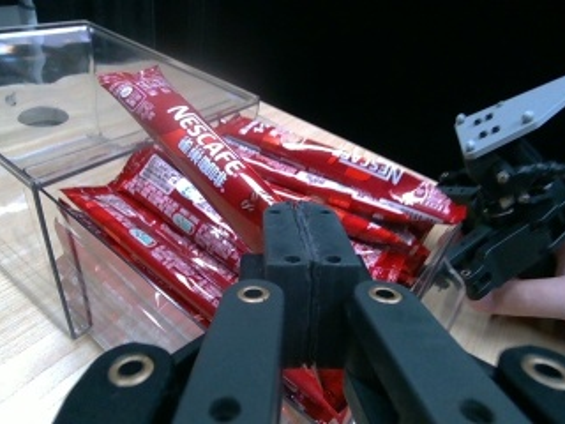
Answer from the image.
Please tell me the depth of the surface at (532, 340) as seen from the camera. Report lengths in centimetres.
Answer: I'd say 28.6cm.
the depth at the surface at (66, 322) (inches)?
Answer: 8.2in or so.
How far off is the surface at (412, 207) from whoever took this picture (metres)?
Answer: Somewhere near 0.195m.
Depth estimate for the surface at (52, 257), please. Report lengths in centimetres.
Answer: Maybe 17.0cm.
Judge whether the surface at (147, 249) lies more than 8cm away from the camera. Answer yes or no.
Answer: yes
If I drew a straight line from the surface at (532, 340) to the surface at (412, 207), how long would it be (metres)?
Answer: It's about 0.175m.
